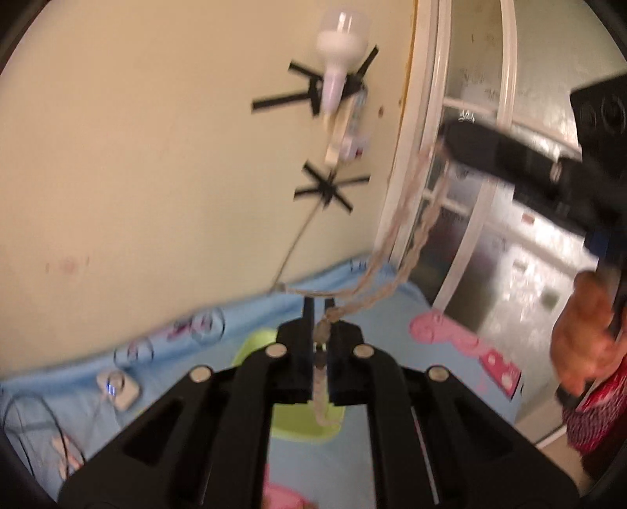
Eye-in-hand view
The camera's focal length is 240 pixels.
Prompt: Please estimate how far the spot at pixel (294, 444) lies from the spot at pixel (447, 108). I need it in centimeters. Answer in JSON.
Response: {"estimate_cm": 82.3}

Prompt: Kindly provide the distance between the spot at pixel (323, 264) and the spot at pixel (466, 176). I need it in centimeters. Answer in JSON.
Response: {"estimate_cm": 45.7}

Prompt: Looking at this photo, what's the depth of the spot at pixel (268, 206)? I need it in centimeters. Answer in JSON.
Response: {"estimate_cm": 42.2}

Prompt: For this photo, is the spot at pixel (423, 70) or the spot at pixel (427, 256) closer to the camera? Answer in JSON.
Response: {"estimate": "spot at pixel (423, 70)"}

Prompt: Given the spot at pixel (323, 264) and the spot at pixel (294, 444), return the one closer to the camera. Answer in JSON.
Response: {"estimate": "spot at pixel (294, 444)"}

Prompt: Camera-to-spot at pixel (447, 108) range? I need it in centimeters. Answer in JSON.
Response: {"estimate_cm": 51.9}

